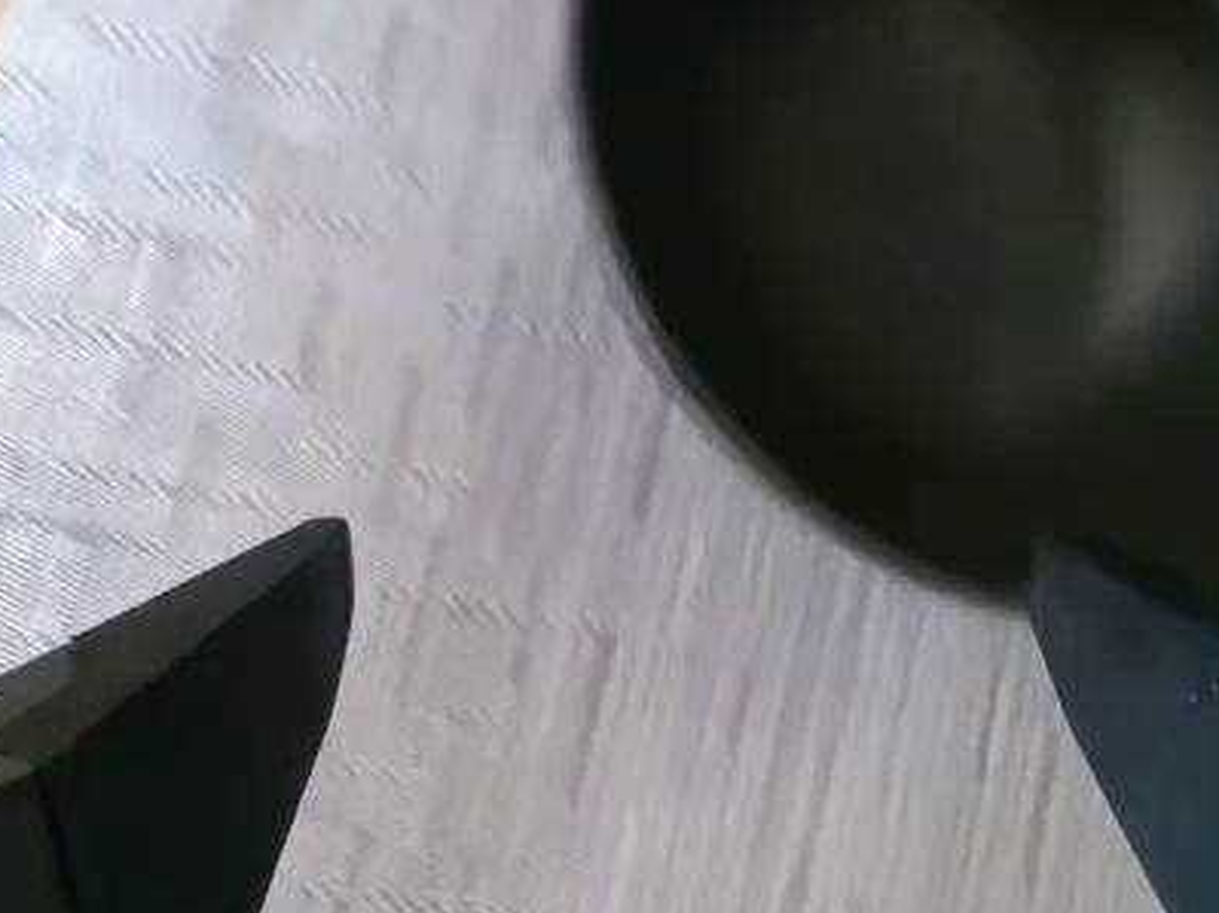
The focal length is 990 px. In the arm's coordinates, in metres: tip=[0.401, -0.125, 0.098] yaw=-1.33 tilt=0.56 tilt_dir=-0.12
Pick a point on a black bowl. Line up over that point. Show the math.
Black bowl: pixel (1064, 141)
Where the gripper would land: (579, 578)
Error right in the image ≈ 0.090 m
Error up in the image ≈ 0.084 m
Image right, in the arm's axes = (cos(yaw), sin(yaw)) = (cos(-1.33), sin(-1.33)) = (0.238, -0.971)
Image up, in the arm's axes = (-sin(yaw), cos(yaw)) = (0.971, 0.238)
Move = error right × image right + error up × image up = 0.090 × (0.238, -0.971) + 0.084 × (0.971, 0.238) = (0.103, -0.067) m
Target = tip + move = (0.401, -0.125) + (0.103, -0.067) = (0.504, -0.192) m
Distance to move = √(0.103² + (-0.067)²) = 0.123 m
Lined up before moving (within 0.02 m)? 0.123 ≥ 0.02, so no
